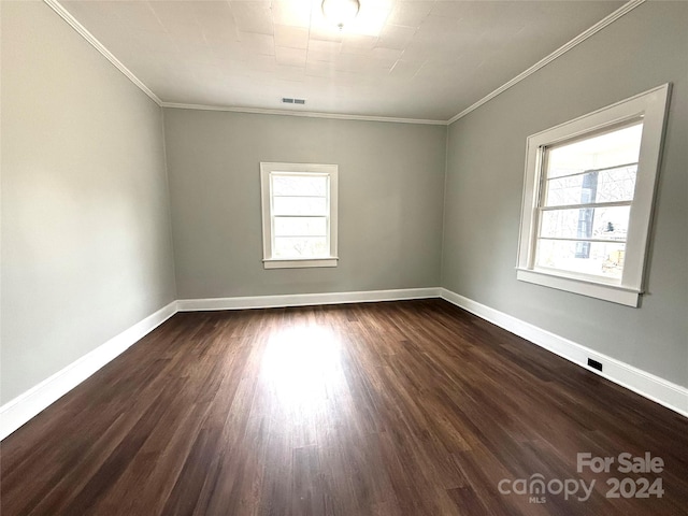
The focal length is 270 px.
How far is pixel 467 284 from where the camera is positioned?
3.98 metres

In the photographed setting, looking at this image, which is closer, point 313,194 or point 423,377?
point 423,377

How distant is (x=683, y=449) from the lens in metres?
1.49

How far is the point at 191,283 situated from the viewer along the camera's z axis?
154 inches

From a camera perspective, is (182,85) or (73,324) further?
(182,85)

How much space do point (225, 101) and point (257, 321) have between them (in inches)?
114

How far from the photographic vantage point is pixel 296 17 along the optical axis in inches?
82.4

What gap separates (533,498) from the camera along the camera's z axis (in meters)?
1.24

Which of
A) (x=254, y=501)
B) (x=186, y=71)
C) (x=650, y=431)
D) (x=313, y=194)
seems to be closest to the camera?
(x=254, y=501)

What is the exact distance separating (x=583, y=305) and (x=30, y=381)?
165 inches

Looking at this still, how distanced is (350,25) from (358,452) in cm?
301

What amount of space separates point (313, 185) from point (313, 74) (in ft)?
5.00

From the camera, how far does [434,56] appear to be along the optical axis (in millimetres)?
2574

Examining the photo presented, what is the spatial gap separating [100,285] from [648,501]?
12.6 ft

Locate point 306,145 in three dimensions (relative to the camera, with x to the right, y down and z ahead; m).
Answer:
(-0.54, -1.65, 3.97)

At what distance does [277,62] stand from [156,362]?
309 centimetres

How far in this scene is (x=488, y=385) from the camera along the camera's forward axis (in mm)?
2113

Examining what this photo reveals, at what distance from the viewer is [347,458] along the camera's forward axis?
1.43 m

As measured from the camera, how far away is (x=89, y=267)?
7.52 ft

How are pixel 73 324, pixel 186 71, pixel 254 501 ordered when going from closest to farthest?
pixel 254 501, pixel 73 324, pixel 186 71

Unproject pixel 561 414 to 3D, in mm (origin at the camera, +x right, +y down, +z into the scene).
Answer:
(1437, 1032, 1783)

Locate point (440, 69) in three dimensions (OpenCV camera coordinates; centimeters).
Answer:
(100, -195, 279)

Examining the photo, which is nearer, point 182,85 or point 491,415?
point 491,415
